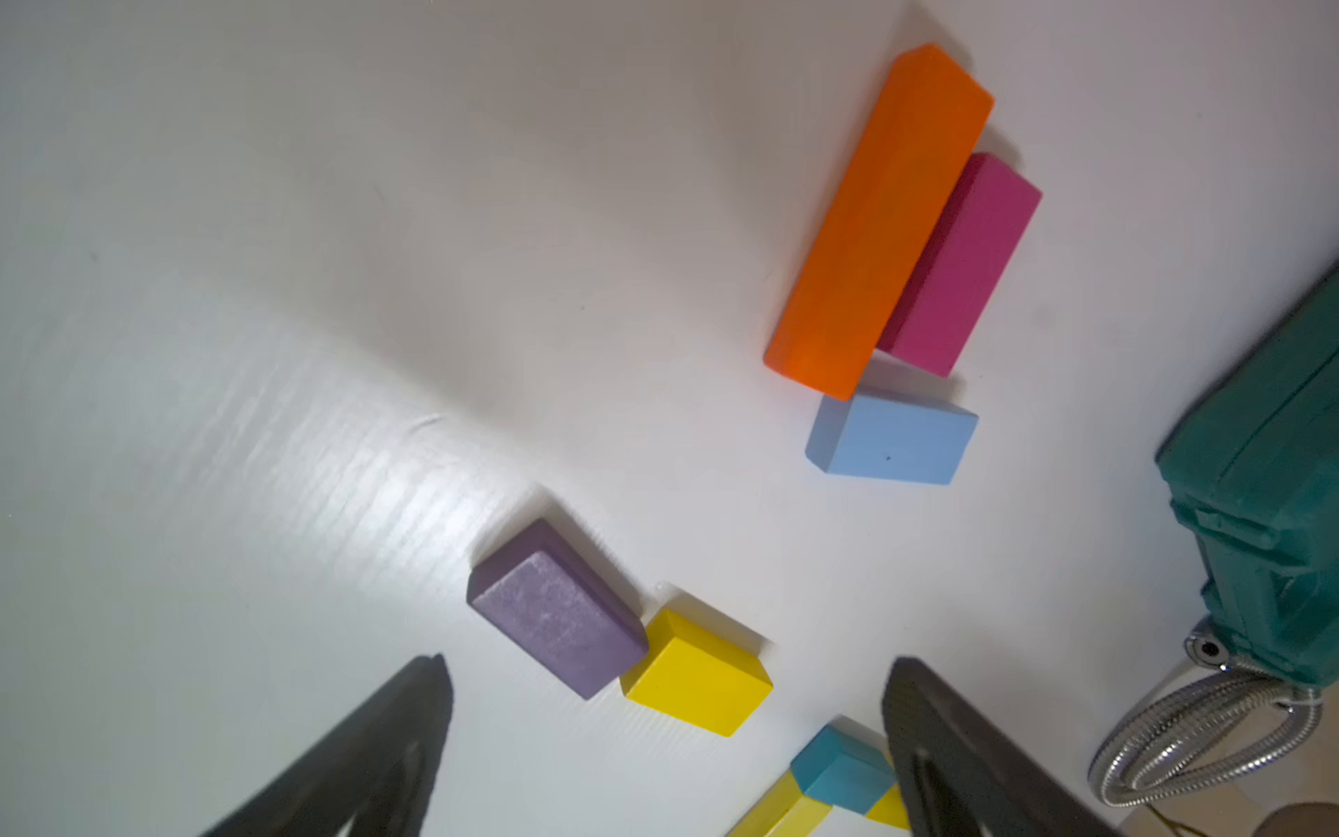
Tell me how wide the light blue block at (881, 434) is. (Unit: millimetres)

Maybe 29 mm.

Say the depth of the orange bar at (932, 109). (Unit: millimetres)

The camera is 127 mm from the orange bar at (932, 109).

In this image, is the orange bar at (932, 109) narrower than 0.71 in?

no

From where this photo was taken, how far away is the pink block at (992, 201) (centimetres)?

Looks like 14.3 cm.

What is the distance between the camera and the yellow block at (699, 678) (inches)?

I'd say 6.9 in.

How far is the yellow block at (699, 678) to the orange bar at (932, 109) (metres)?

Roughly 0.187 m.

